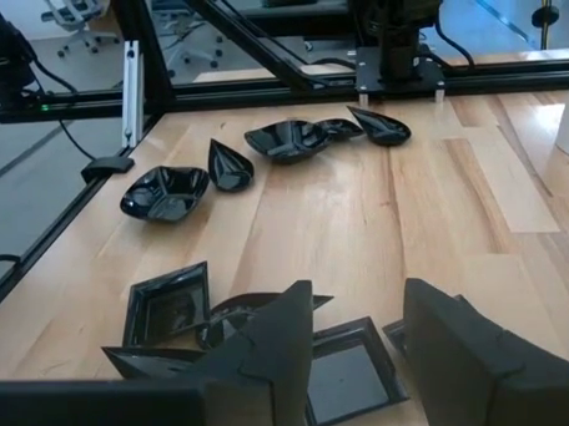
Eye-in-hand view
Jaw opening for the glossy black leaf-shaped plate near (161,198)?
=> 0.075 m
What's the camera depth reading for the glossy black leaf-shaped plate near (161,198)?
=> 0.405 m
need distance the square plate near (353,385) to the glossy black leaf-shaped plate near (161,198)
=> 0.271 m
